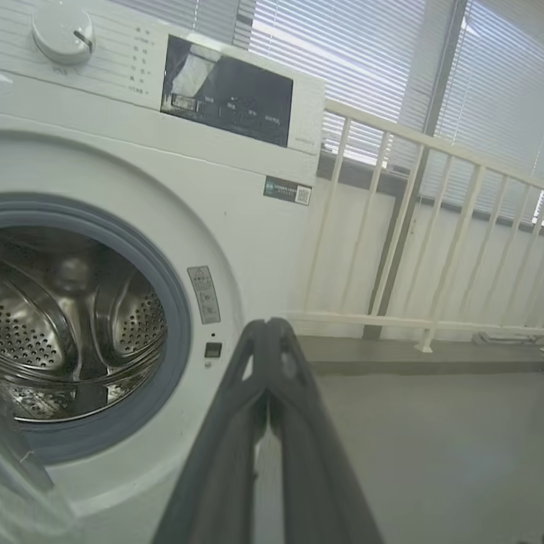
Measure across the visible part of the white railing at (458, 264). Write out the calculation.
Real size ≈ 76.8 cm
Opposite edges: (442, 333), (483, 158)
Size in the image = sqrt((483 - 442)^2 + (333 - 158)^2) = 180 px
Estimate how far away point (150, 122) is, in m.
0.370
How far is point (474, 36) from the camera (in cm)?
137.5
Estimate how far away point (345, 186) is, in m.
1.391
